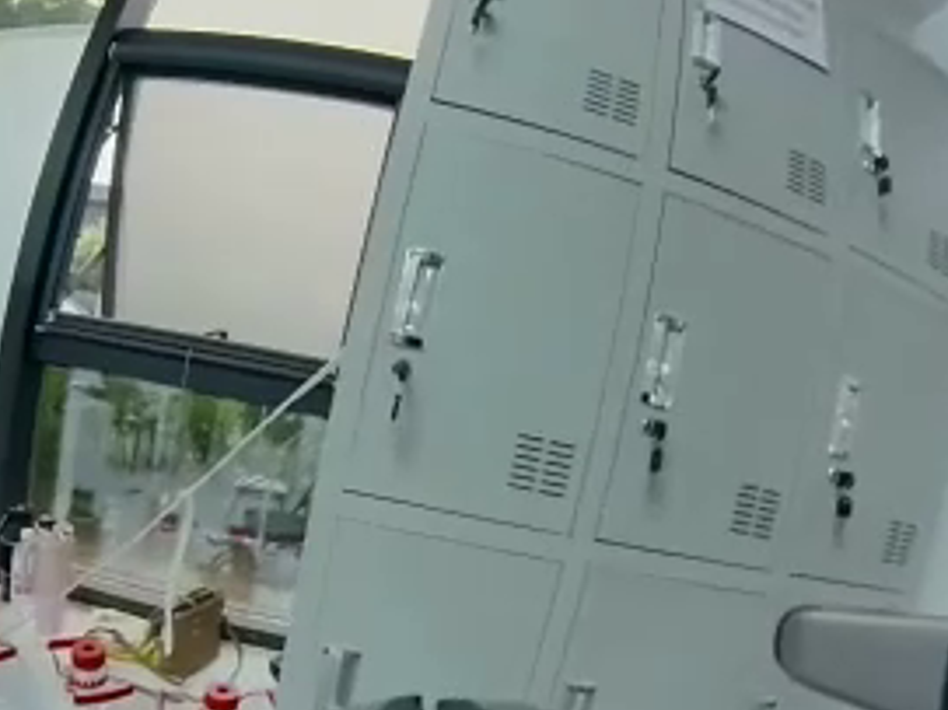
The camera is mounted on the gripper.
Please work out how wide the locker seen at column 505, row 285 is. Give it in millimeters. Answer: 264 mm
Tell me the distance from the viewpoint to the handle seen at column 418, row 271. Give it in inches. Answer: 22 in
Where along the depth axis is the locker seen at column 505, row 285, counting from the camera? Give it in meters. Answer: 0.56 m
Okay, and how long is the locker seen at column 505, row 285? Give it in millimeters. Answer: 413 mm
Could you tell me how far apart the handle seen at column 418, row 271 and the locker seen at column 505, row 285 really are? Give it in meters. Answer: 0.10 m
